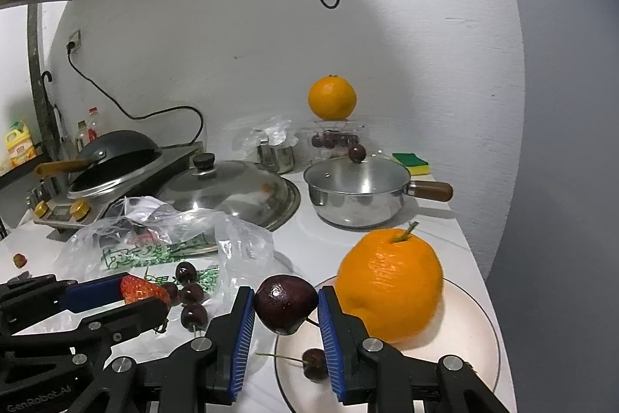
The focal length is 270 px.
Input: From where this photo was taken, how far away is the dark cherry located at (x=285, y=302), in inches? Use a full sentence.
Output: The estimated depth of the dark cherry located at (x=285, y=302) from the camera is 4.4 inches.
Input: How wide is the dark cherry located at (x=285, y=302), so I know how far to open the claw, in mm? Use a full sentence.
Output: The true width of the dark cherry located at (x=285, y=302) is 26 millimeters.
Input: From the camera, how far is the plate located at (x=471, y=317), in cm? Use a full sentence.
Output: In this image, the depth of the plate located at (x=471, y=317) is roughly 19.0 centimeters.
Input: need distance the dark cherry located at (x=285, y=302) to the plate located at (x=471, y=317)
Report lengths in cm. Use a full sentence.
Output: The dark cherry located at (x=285, y=302) and the plate located at (x=471, y=317) are 19.1 centimeters apart.
